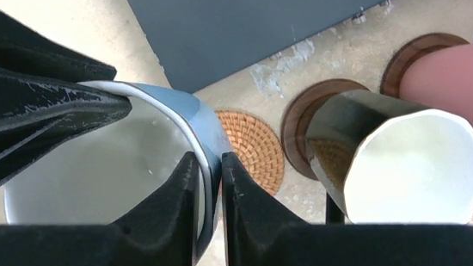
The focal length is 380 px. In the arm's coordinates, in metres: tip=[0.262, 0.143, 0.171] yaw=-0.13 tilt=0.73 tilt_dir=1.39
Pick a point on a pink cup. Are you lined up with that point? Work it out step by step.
Pink cup: at (472, 83)
Spot straight below the gripper: (203, 105)
Offset right in the picture ≈ 0.157 m
Offset up in the picture ≈ 0.025 m
Picture right, in the arm's axes = (cos(yaw), sin(yaw)) = (cos(-0.13), sin(-0.13)) = (0.992, -0.130)
Picture up, in the arm's axes = (-sin(yaw), cos(yaw)) = (0.130, 0.992)
Move = offset right × picture right + offset up × picture up = 0.157 × (0.992, -0.130) + 0.025 × (0.130, 0.992) = (0.159, 0.004) m
Target = tip + move = (0.262, 0.143) + (0.159, 0.004) = (0.421, 0.147) m
Distance to move = √(0.159² + 0.004²) = 0.159 m
Lined up (within 0.02 m)? 0.159 ≥ 0.02, so no
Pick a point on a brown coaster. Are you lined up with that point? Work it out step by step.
Brown coaster: at (432, 42)
Spot straight below the gripper: (203, 105)
Offset right in the picture ≈ 0.186 m
Offset up in the picture ≈ 0.052 m
Picture right, in the arm's axes = (cos(yaw), sin(yaw)) = (cos(-0.13), sin(-0.13)) = (0.992, -0.130)
Picture up, in the arm's axes = (-sin(yaw), cos(yaw)) = (0.130, 0.992)
Move = offset right × picture right + offset up × picture up = 0.186 × (0.992, -0.130) + 0.052 × (0.130, 0.992) = (0.191, 0.027) m
Target = tip + move = (0.262, 0.143) + (0.191, 0.027) = (0.453, 0.170) m
Distance to move = √(0.191² + 0.027²) = 0.193 m
Lined up (within 0.02 m)? 0.193 ≥ 0.02, so no
